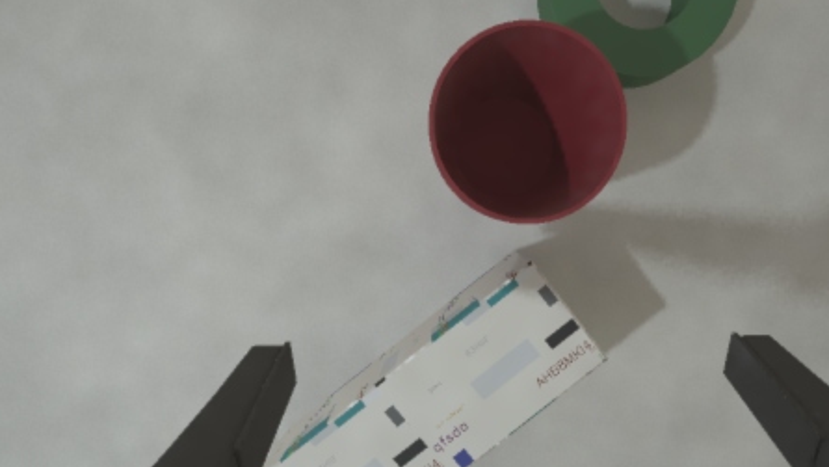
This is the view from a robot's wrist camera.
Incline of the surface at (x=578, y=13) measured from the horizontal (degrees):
0 degrees
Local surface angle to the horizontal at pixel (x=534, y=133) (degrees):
0 degrees
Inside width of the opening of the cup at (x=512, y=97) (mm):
46 mm
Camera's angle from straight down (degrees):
3 degrees
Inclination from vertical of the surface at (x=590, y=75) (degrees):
2 degrees
